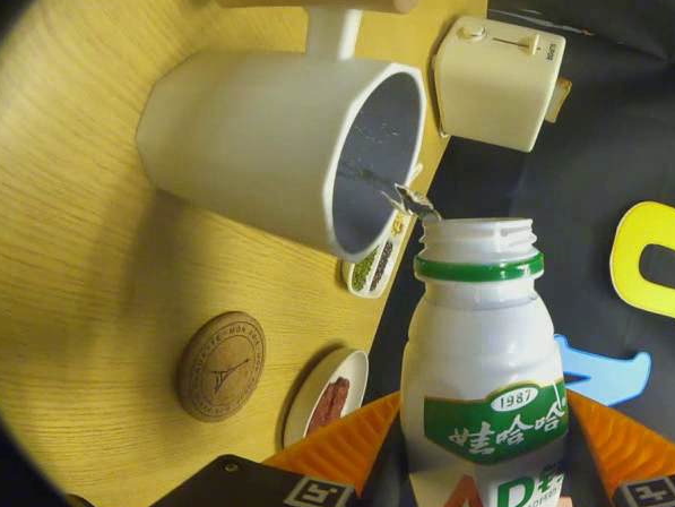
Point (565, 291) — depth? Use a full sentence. The distance from the camera to point (565, 291) is 0.612 meters.
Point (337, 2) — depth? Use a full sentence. The distance from the camera to point (337, 2) is 0.068 meters.
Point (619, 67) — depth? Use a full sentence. The distance from the camera to point (619, 67) is 0.576 meters.
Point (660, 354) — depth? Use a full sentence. The distance from the camera to point (660, 354) is 0.522 meters.
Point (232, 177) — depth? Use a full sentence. The distance from the camera to point (232, 177) is 0.096 meters.
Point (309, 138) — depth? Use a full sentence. The distance from the camera to point (309, 138) is 0.081 meters.
